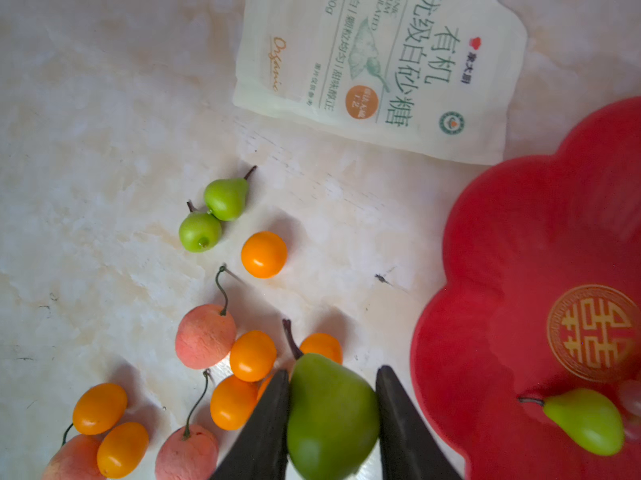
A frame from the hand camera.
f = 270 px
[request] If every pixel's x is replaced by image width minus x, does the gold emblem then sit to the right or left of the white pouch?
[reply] left
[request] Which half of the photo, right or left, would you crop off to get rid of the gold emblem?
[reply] right
